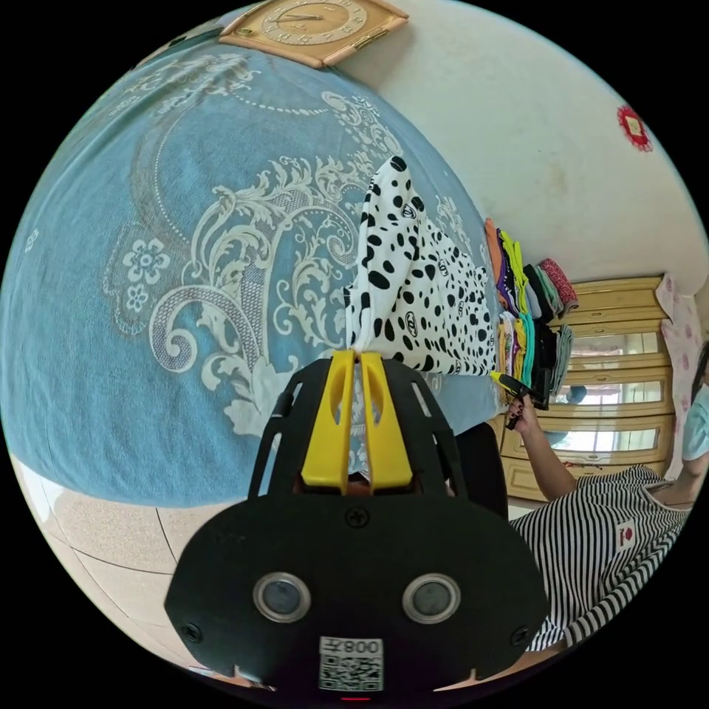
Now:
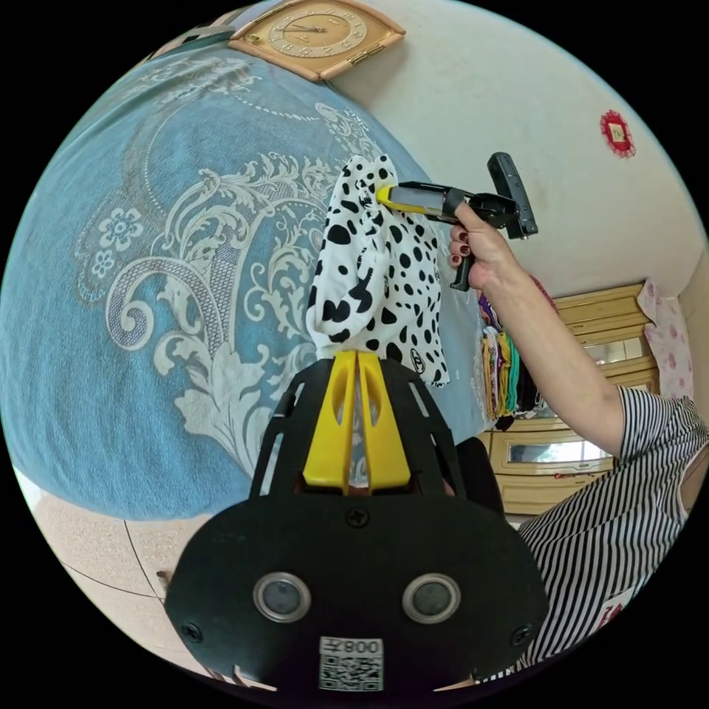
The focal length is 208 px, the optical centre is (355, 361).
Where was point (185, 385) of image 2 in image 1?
[231, 396]
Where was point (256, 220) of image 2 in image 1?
[276, 236]
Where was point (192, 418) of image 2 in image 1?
[239, 422]
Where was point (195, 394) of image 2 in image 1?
[240, 403]
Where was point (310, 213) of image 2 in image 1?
[326, 219]
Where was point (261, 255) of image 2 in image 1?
[285, 271]
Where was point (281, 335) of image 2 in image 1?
[308, 345]
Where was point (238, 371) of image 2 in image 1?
[274, 379]
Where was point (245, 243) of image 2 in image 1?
[269, 261]
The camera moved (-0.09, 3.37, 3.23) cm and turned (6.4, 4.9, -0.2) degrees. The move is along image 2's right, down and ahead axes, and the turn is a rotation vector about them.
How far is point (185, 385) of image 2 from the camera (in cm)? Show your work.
Same point in image 1: (231, 396)
Lens distortion: too large to triangulate
Estimated depth: about 13.1 cm
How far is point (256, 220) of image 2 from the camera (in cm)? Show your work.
Same point in image 1: (276, 236)
Lens distortion: too large to triangulate
Estimated depth: about 18.9 cm
